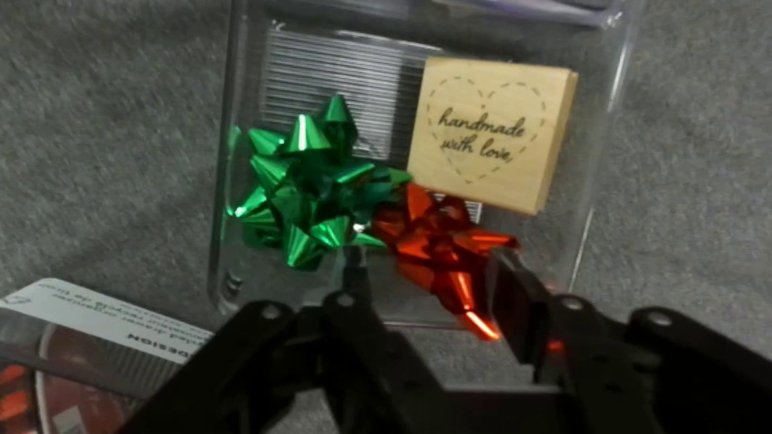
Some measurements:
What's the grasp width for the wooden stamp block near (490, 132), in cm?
I'd say 5.4 centimetres.
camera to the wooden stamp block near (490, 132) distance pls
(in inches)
It's roughly 7.0 inches from the lens.
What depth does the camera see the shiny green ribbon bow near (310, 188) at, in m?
Its depth is about 0.178 metres.
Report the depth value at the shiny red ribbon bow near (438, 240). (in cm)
17.6 centimetres or so.
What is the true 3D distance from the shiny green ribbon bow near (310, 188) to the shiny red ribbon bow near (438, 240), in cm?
That's roughly 5.0 centimetres.
